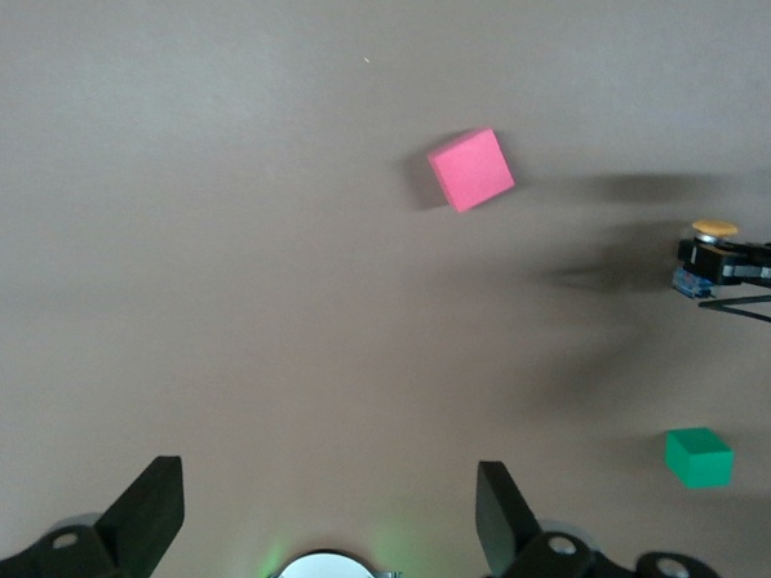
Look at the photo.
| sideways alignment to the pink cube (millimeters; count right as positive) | 113 |
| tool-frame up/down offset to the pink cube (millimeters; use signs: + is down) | -159 |
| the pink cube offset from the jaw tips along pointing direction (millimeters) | 326 |
